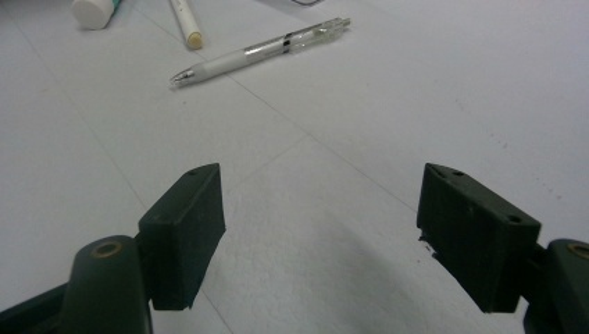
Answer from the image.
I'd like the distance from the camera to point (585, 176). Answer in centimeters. 15.2
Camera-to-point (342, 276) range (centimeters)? 12.5
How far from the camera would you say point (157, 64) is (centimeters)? 22.6
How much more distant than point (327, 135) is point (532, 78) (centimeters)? 2.8
